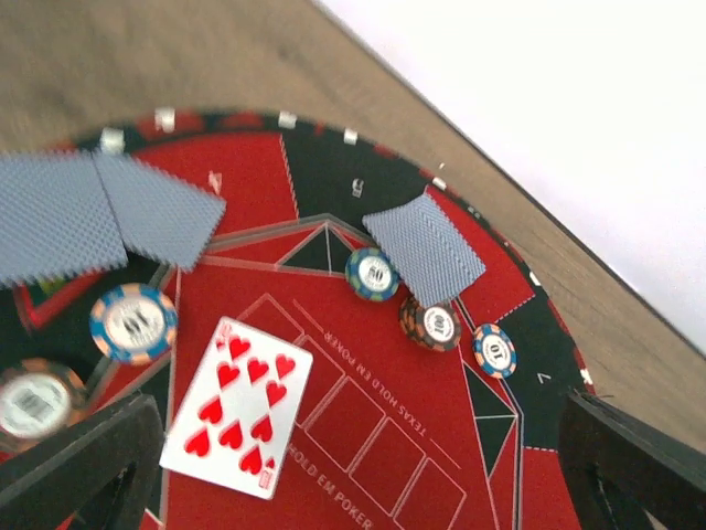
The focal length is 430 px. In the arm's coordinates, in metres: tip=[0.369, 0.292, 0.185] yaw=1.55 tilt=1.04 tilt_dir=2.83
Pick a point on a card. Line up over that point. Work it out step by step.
Card: at (228, 435)
Going straight down, the gripper lands at: (222, 474)
Error right in the picture ≈ 0.000 m
Error up in the picture ≈ 0.019 m
Picture right, in the arm's axes = (cos(yaw), sin(yaw)) = (cos(1.55), sin(1.55)) = (0.021, 1.000)
Picture up, in the arm's axes = (-sin(yaw), cos(yaw)) = (-1.000, 0.021)
Move = error right · picture right + error up · picture up = 0.000 · (0.021, 1.000) + 0.019 · (-1.000, 0.021) = (-0.019, 0.000) m
New position = tip + move = (0.369, 0.292) + (-0.019, 0.000) = (0.350, 0.292) m
Length of the move = √((-0.019)² + 0.000²) = 0.019 m
Lined up before moving (within 0.02 m)? 0.019 < 0.02, so yes
